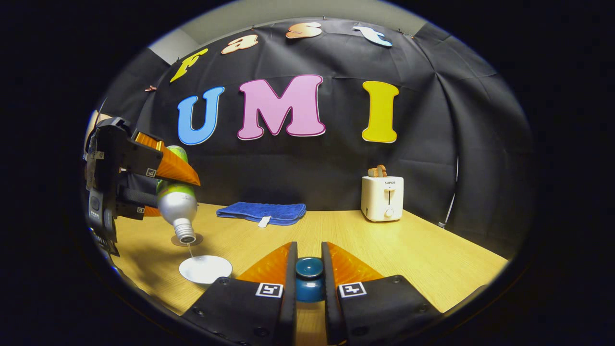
The straight-line distance between the white toaster at (383, 197) and the folded blue towel at (262, 212) is 454 millimeters.
The distance between the lens and the point at (281, 139) is 605 millimeters.
Of the white toaster at (383, 197) and the folded blue towel at (262, 212), the one with the larger depth is the folded blue towel.
The camera is separated from the blue teacup lid at (309, 278) by 87 millimeters.
The z-distance from the camera to the point at (437, 212) is 513 millimeters.
